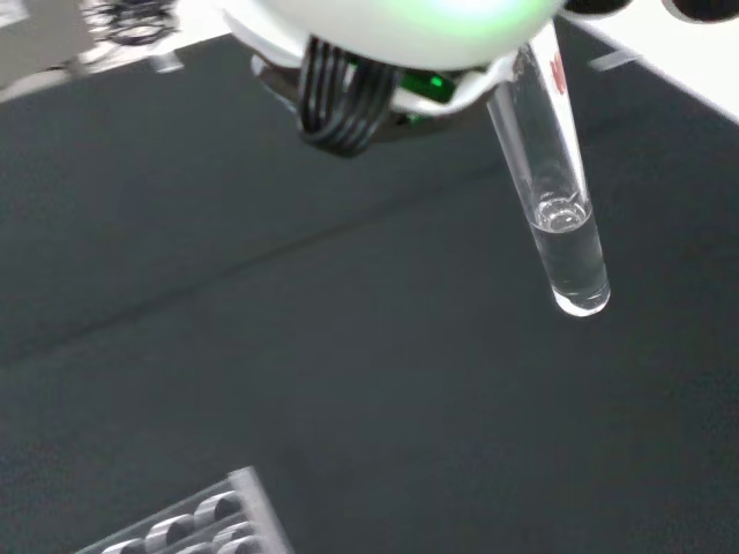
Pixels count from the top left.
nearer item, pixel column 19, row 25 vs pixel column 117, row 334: Pixel column 117, row 334.
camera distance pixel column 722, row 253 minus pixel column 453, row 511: 126 mm.
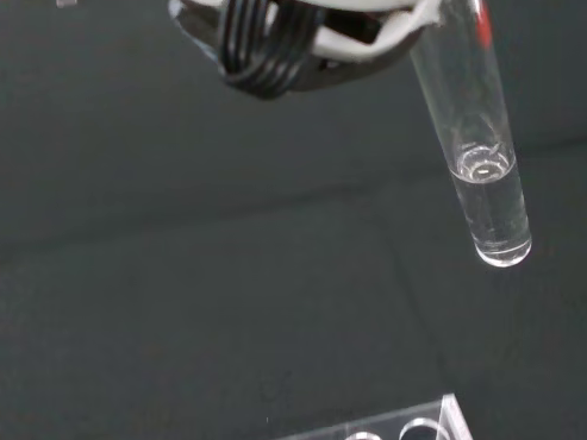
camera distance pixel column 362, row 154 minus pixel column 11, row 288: 66 mm.
